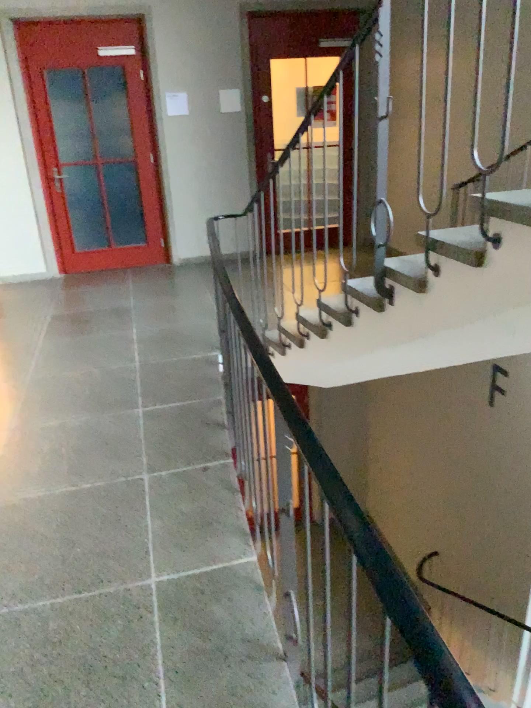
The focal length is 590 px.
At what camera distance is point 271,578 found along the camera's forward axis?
6.52 ft

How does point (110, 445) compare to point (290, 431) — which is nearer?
point (290, 431)

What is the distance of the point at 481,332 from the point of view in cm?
207

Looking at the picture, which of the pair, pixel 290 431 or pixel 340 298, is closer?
pixel 290 431

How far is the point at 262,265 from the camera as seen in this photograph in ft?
12.0

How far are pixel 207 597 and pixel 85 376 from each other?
215 centimetres

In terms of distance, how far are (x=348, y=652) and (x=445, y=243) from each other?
49.0 inches

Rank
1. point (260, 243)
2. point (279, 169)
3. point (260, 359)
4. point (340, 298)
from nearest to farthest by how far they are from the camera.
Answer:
point (260, 359)
point (340, 298)
point (279, 169)
point (260, 243)

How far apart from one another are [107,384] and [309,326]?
1.35m

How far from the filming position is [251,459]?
7.23 feet

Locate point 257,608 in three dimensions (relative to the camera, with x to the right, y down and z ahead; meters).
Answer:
(-0.02, 0.88, 1.97)

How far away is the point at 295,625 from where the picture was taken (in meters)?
1.70

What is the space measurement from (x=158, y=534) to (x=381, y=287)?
134 centimetres

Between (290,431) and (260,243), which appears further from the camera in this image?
(260,243)

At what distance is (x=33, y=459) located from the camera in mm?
2918

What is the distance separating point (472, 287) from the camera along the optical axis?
189cm

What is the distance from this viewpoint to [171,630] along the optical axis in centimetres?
190

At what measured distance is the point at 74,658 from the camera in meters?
1.82

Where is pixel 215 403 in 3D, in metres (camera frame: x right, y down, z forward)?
(-0.28, 0.33, 3.42)

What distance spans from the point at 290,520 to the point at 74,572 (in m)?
1.00

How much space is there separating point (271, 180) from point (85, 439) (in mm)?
1715

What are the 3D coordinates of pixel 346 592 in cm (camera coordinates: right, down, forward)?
(18, 53, 127)

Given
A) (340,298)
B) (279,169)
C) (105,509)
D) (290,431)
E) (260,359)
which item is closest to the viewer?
(290,431)
